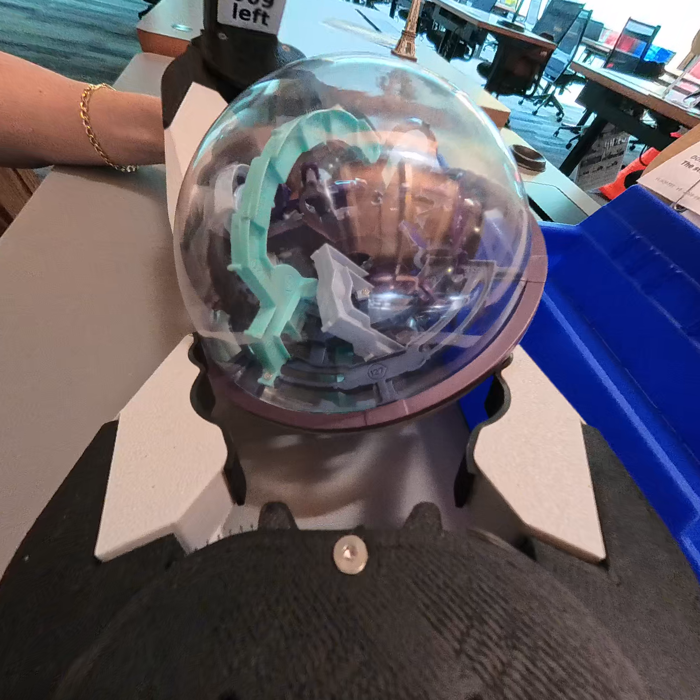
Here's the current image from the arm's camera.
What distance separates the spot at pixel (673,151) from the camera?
27.1 centimeters.

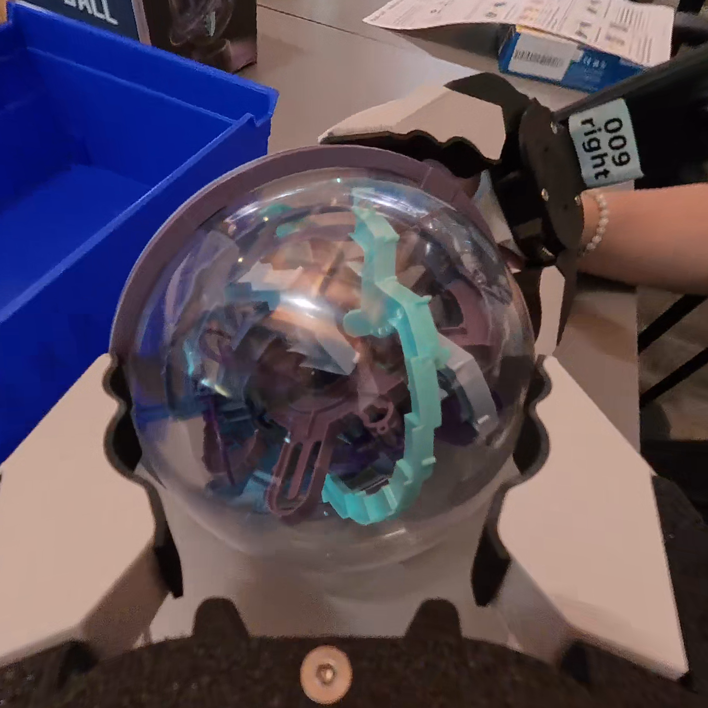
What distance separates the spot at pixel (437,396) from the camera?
11.2 centimeters.

